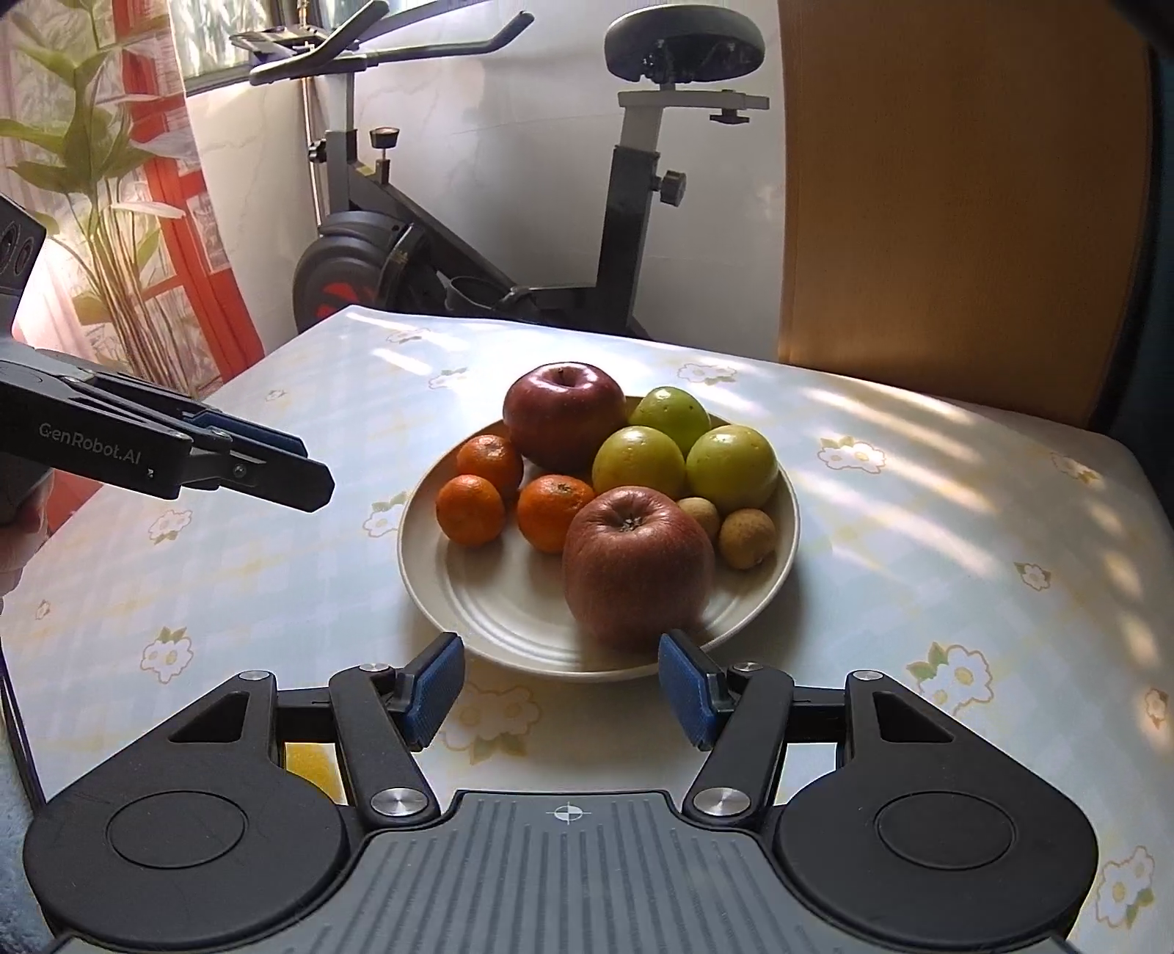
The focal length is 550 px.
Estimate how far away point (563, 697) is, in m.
0.221
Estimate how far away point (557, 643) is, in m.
0.233
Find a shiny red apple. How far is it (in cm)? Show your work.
Location: (564, 415)
Opposite edges: (523, 457), (599, 369)
Apparent size = √((599 − 523)² + (457 − 369)²) = 116 px
Real size ≈ 6.5 cm
Depth = focal length × real size / apparent size = 550 × 6.5 / 116 = 30.8 cm
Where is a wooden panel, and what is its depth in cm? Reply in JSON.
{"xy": [954, 183], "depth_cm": 26.9}
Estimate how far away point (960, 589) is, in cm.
22.4
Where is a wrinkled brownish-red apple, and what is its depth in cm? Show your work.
Location: (637, 565)
Opposite edges: (567, 602), (703, 530)
Apparent size = √((703 − 567)² + (602 − 530)²) = 154 px
Real size ≈ 6.0 cm
Depth = focal length × real size / apparent size = 550 × 6.0 / 154 = 21.4 cm
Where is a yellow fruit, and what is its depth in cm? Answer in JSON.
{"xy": [312, 764], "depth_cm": 19.9}
